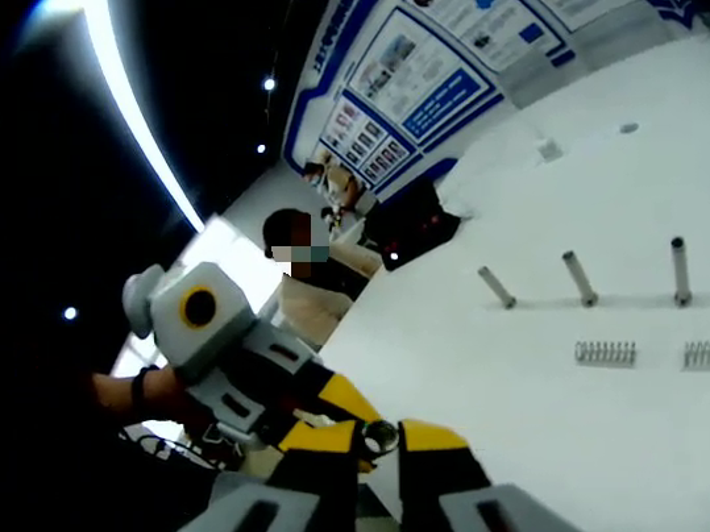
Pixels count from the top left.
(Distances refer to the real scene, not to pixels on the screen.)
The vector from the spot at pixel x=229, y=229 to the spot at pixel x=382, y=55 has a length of 3.42 m.
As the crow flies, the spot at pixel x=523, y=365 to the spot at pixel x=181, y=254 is 4.81 m.
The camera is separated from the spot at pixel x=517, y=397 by 0.18 m.
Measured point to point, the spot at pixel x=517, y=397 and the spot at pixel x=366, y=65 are 2.86 m apart.
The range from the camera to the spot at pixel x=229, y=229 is 4.20 m.
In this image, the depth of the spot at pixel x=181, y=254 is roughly 3.92 m.
